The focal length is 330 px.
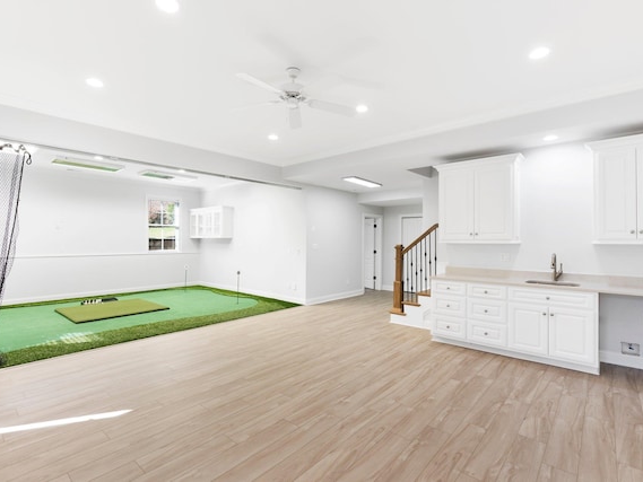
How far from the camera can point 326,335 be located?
4.90 meters

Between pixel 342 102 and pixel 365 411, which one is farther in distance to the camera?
pixel 342 102

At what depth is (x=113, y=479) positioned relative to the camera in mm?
1975

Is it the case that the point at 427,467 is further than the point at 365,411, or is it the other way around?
the point at 365,411

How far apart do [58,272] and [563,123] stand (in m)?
9.37

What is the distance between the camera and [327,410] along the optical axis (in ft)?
9.18

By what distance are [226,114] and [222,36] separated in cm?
152

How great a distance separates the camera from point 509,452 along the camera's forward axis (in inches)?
89.3

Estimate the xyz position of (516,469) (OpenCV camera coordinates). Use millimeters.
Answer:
(1227, 1433, 2098)

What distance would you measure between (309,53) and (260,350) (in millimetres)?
3386

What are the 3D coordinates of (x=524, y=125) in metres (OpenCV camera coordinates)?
(2.26, -1.28, 3.71)

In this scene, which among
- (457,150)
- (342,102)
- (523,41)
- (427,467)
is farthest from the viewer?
(457,150)

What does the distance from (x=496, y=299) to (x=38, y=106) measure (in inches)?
223

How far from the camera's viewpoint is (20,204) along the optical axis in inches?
272

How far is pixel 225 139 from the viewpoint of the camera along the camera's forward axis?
16.0 feet

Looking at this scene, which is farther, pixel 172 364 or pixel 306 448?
pixel 172 364

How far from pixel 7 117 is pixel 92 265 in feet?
17.0

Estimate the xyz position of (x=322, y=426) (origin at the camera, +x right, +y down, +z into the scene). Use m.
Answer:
(0.01, 1.42, 2.56)

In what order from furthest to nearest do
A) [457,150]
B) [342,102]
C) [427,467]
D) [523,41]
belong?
[457,150] → [342,102] → [523,41] → [427,467]

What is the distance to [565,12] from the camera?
219 cm

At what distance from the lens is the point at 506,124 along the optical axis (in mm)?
3819

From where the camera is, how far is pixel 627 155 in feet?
11.3

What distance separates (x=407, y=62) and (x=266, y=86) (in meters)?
1.20
